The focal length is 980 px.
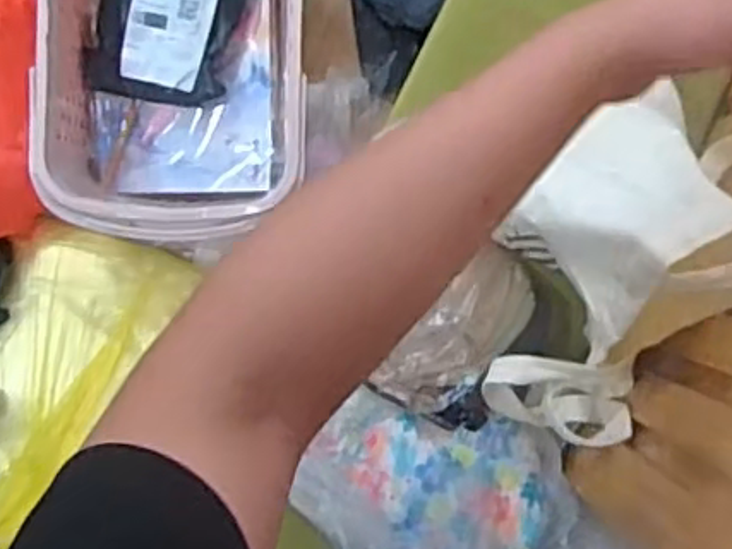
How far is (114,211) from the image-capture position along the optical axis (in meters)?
1.06

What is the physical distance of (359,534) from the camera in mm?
916

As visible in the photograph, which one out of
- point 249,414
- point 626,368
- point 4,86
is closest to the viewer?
point 249,414

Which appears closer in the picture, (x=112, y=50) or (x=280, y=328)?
(x=280, y=328)

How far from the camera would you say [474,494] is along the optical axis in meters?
0.89

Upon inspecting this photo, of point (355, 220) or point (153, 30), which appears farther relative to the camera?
point (153, 30)

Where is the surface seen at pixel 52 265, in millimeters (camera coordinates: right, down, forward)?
(-403, -12, 1234)

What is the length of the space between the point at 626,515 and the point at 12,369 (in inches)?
30.01

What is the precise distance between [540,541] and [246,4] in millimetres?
681

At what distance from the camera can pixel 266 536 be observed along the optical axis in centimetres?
38.3

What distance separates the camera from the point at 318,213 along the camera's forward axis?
1.321 feet

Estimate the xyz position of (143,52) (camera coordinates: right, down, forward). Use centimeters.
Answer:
(-26.7, -26.5, 114.2)

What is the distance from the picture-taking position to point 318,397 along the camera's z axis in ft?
1.31

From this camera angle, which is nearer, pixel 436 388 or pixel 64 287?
pixel 436 388

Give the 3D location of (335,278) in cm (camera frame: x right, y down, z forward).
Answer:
(-1.3, 0.2, 40.1)

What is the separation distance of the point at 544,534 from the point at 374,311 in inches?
22.77

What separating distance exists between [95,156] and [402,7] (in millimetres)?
436

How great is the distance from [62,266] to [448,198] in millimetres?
920

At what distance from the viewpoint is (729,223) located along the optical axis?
0.69 meters

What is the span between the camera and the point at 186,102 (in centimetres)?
116.8

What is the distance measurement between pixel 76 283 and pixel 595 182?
73.3 centimetres

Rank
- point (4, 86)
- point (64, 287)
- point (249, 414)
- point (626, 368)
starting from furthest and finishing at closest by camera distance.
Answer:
point (64, 287) > point (4, 86) > point (626, 368) > point (249, 414)

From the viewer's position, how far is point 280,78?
1.16m
